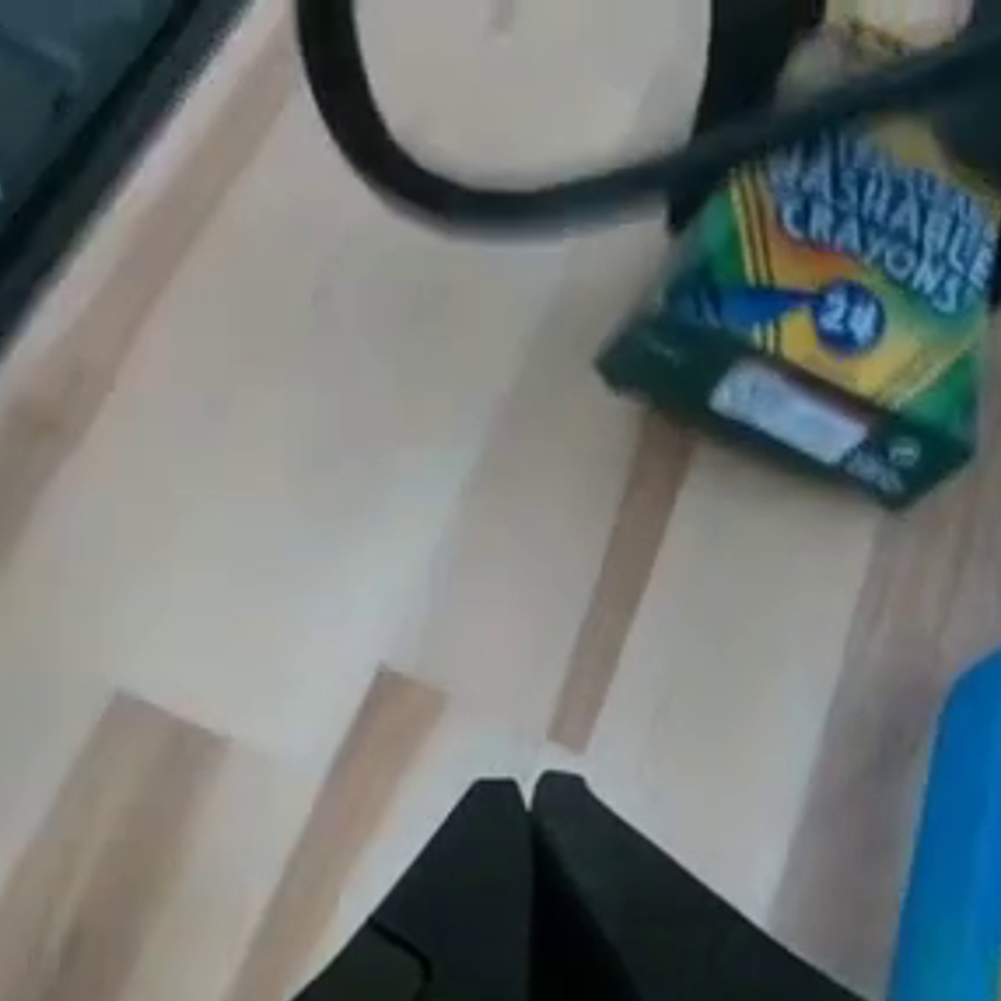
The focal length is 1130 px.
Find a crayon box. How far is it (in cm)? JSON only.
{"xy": [803, 337], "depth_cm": 22.2}
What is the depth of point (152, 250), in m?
0.247
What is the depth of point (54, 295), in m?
0.240
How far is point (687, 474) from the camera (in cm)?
24.7
